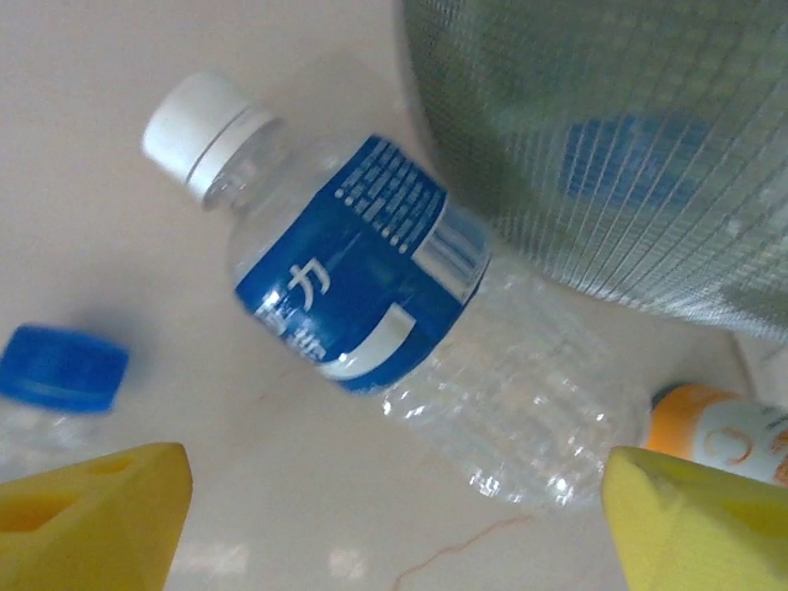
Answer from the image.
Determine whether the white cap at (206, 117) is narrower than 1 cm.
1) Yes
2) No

2) No

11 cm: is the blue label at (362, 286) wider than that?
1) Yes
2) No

2) No

